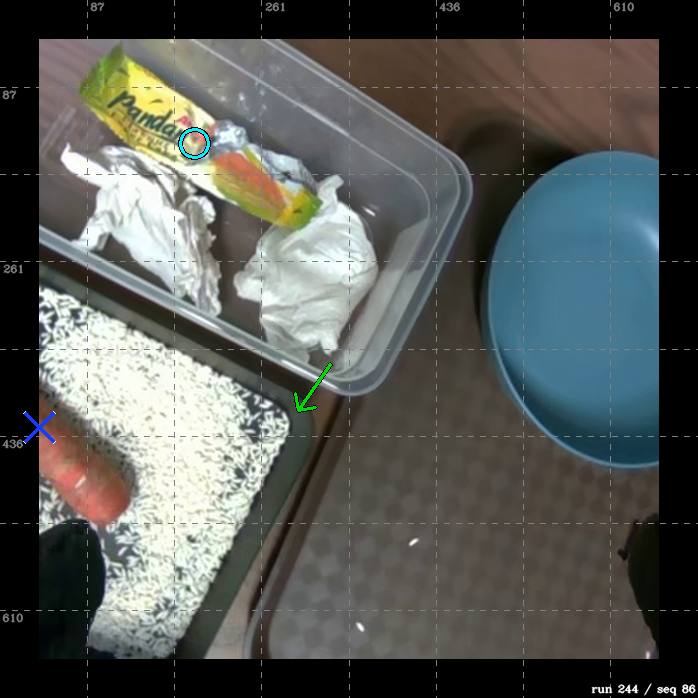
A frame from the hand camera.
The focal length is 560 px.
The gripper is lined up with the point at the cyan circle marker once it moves 0.094 m to the left and 0.038 m up.
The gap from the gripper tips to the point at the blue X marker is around 0.258 m.
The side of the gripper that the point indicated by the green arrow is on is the left.
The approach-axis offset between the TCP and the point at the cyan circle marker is 0.262 m.
